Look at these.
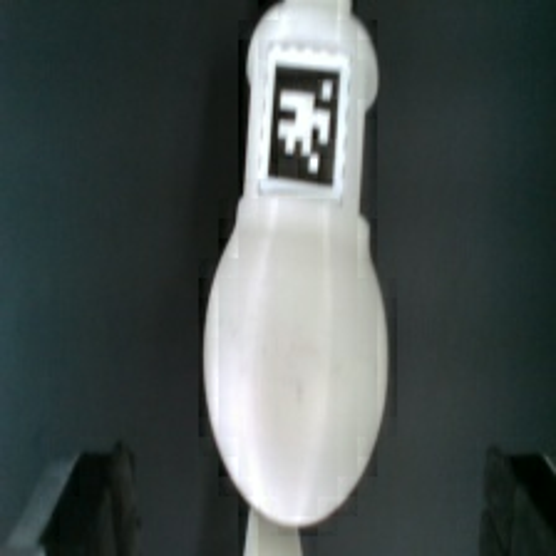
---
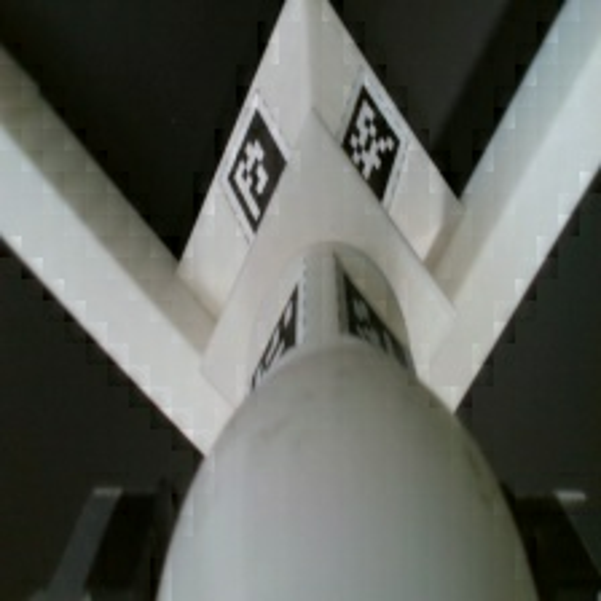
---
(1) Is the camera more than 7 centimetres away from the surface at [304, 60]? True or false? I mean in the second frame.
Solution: true
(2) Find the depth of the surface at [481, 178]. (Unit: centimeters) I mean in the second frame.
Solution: 17.6 centimetres
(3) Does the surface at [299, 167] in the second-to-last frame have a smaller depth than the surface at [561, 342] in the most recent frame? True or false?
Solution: true
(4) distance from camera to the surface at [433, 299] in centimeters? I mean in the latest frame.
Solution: 12.6 centimetres
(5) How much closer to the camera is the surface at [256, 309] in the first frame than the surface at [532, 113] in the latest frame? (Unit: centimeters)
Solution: 5.3 centimetres
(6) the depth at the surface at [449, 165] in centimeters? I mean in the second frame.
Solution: 18.2 centimetres
